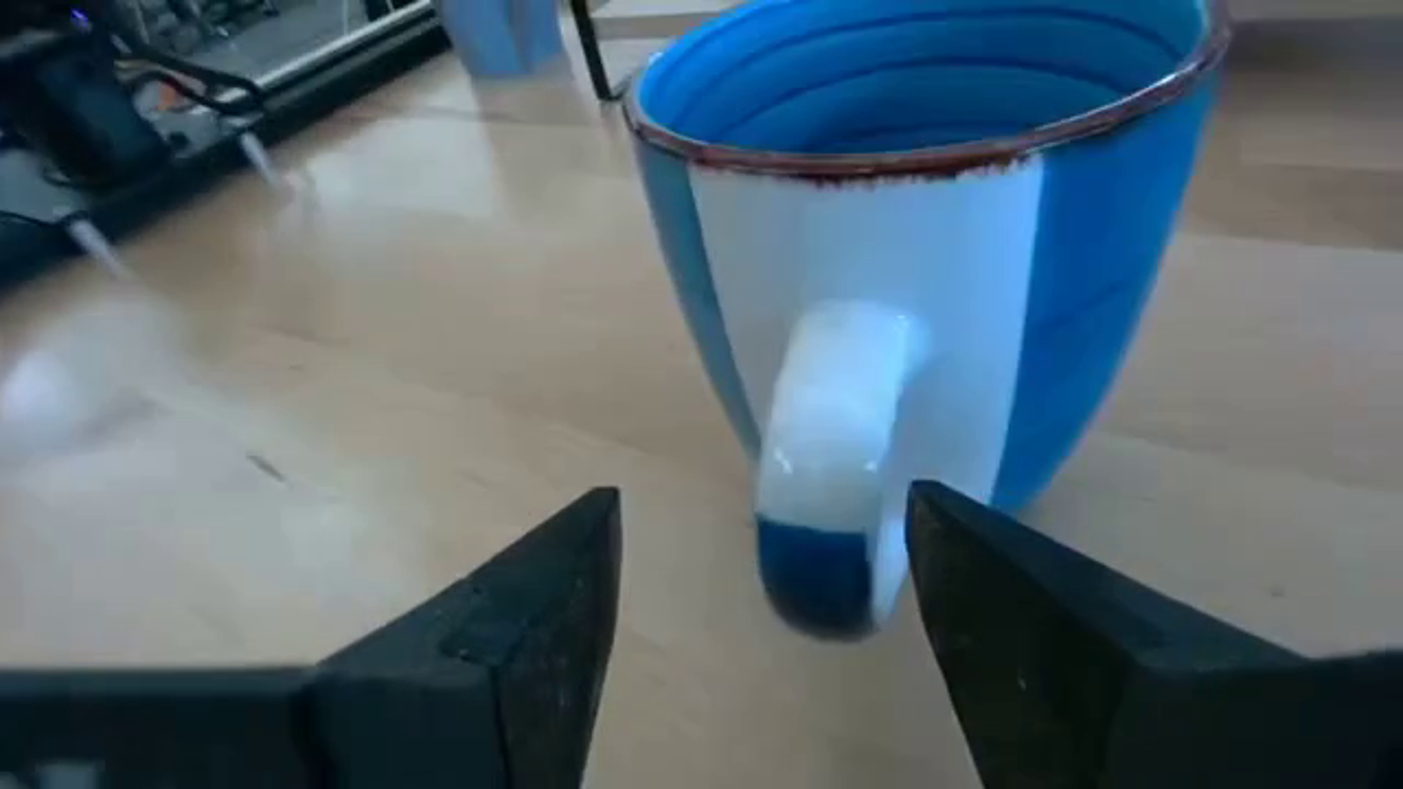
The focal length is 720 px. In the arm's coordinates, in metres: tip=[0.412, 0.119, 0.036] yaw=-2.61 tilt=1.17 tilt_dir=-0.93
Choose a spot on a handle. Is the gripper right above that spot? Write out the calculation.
Handle: pixel (860, 347)
Spot straight below the gripper: (820, 674)
Offset right in the picture ≈ 0.018 m
Offset up in the picture ≈ 0.008 m
Picture right, in the arm's axes = (cos(yaw), sin(yaw)) = (cos(-2.61), sin(-2.61)) = (-0.862, -0.507)
Picture up, in the arm's axes = (-sin(yaw), cos(yaw)) = (0.507, -0.862)
Move = offset right × picture right + offset up × picture up = 0.018 × (-0.862, -0.507) + 0.008 × (0.507, -0.862) = (-0.011, -0.016) m
Goal = tip + move = (0.412, 0.119) + (-0.011, -0.016) = (0.401, 0.103) m
Distance to move = √((-0.011)² + (-0.016)²) = 0.019 m
Lined up (within 0.02 m)? 0.019 < 0.02, so yes
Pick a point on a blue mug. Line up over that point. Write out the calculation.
Blue mug: pixel (1031, 99)
Spot straight below the gripper: (820, 674)
Offset right in the picture ≈ 0.062 m
Offset up in the picture ≈ 0.077 m
Picture right, in the arm's axes = (cos(yaw), sin(yaw)) = (cos(-2.61), sin(-2.61)) = (-0.862, -0.507)
Picture up, in the arm's axes = (-sin(yaw), cos(yaw)) = (0.507, -0.862)
Move = offset right × picture right + offset up × picture up = 0.062 × (-0.862, -0.507) + 0.077 × (0.507, -0.862) = (-0.014, -0.098) m
Goal = tip + move = (0.412, 0.119) + (-0.014, -0.098) = (0.398, 0.021) m
Distance to move = √((-0.014)² + (-0.098)²) = 0.099 m
Lined up already (within 0.02 m)? 0.099 ≥ 0.02, so no
